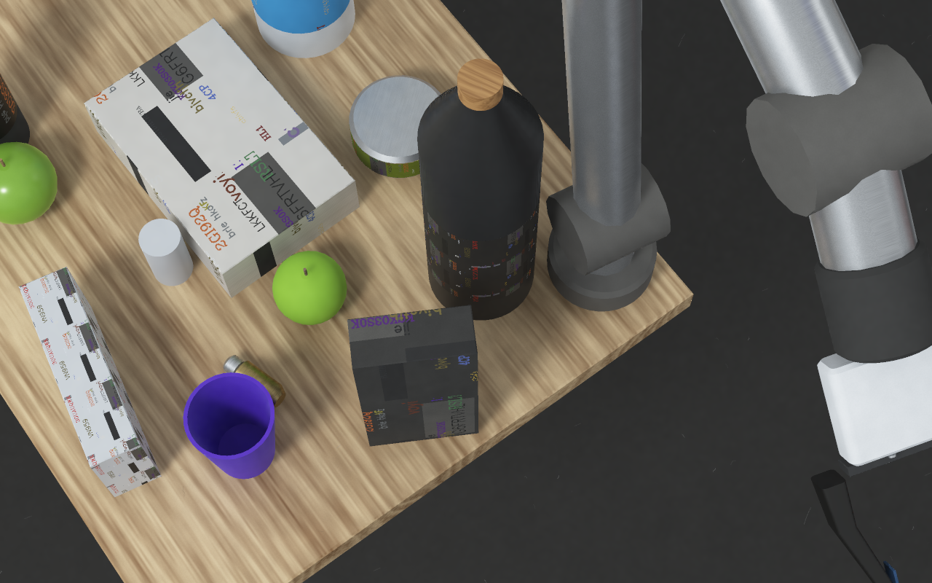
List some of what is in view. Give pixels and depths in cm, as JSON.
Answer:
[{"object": "can", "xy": [390, 124], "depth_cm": 131.2}, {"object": "cylinder", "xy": [166, 252], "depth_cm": 124.1}]

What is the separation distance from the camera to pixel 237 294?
1.290m

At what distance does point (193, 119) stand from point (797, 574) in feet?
3.574

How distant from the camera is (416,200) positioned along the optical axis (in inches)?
52.09

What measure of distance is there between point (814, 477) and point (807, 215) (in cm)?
15.9

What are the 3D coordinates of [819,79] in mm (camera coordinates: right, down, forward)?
(180, -108, 793)

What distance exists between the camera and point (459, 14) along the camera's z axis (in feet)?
7.683

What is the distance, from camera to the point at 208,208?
1266 mm

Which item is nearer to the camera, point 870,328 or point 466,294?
point 870,328

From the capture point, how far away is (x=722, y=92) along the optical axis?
228.5 cm

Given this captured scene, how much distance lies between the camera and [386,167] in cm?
131.1

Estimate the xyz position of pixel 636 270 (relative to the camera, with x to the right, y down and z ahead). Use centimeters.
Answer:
(13.7, -1.7, 125.8)

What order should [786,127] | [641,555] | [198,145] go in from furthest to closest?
[641,555], [198,145], [786,127]

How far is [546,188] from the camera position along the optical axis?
132.6 cm

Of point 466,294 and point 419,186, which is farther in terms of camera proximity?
point 419,186

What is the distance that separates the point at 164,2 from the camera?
1.403 metres

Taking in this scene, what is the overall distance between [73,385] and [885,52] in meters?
0.657

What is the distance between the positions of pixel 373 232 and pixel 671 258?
944 mm
